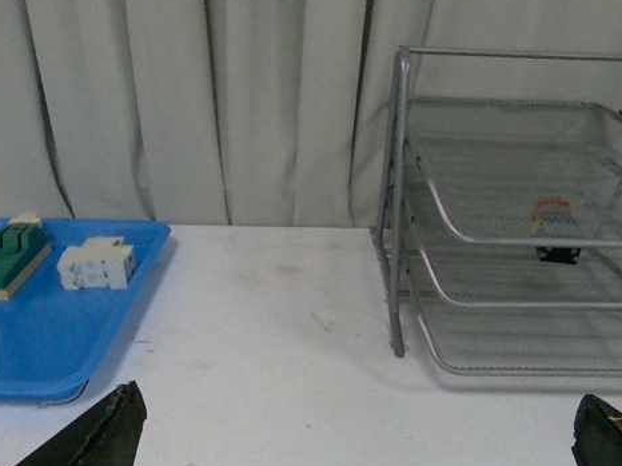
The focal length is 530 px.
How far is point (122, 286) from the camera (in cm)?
61.4
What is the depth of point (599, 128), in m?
0.657
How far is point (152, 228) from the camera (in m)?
0.699
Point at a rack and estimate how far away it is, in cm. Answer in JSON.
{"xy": [577, 163], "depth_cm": 68.2}
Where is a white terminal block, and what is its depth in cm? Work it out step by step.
Position in the image: (103, 262)
Edge pixels: (58, 263), (134, 263)
Size in the image = 134 − 58 = 76 px
Actual size ≈ 8.4 cm
Depth = focal length × actual size / size in the image = 530 × 8.4 / 76 = 58.6 cm
